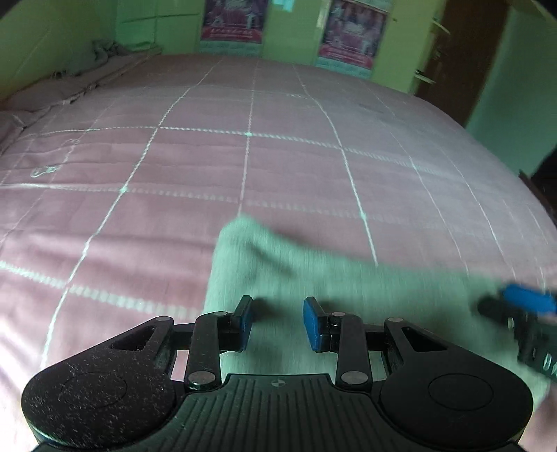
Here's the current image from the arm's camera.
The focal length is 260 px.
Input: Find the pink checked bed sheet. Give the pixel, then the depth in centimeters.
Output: (174,166), 30.0 cm
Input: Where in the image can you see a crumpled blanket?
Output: (101,51)
